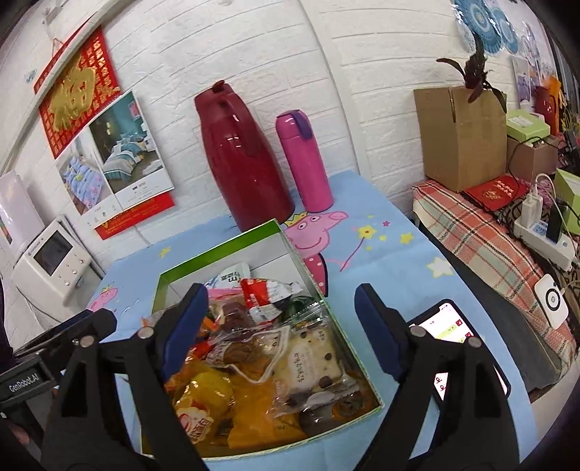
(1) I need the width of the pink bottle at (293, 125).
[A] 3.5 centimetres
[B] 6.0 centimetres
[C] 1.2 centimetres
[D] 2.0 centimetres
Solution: [B] 6.0 centimetres
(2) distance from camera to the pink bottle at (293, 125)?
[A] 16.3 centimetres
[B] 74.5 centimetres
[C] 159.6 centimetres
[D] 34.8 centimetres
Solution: [D] 34.8 centimetres
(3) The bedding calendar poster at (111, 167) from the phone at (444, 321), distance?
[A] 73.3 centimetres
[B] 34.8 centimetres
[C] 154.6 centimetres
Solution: [A] 73.3 centimetres
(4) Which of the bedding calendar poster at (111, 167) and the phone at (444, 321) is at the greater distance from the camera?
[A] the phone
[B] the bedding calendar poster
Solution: [B] the bedding calendar poster
